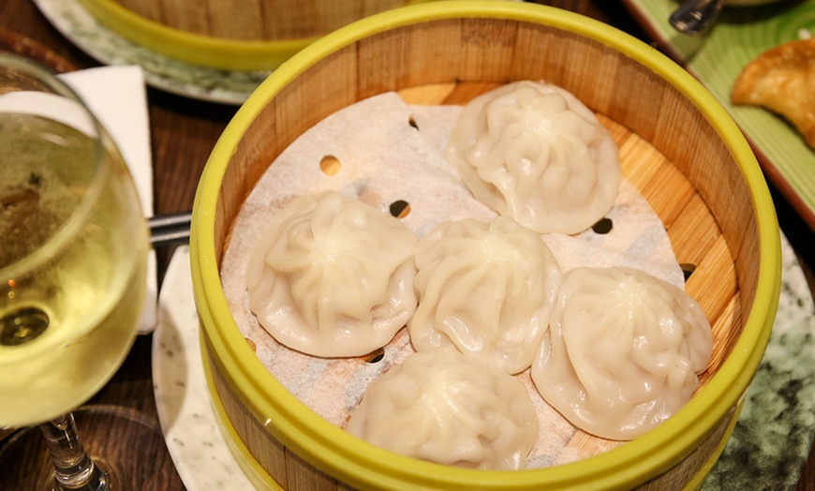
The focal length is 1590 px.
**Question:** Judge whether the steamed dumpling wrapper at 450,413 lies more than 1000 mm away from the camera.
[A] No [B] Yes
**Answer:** A

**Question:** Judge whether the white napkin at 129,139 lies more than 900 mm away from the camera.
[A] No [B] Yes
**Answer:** A

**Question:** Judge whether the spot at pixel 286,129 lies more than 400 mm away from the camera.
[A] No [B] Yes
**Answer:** B

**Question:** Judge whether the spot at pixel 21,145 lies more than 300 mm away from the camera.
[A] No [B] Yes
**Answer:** B

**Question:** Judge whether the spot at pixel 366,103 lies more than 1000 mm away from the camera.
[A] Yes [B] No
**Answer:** B

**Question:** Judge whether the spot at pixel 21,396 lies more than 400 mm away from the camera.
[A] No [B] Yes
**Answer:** B

